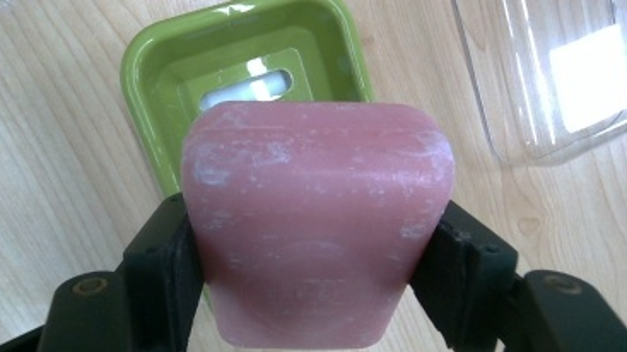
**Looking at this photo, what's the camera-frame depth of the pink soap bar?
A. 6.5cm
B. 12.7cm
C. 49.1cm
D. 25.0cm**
A

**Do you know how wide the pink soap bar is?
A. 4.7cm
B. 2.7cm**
A

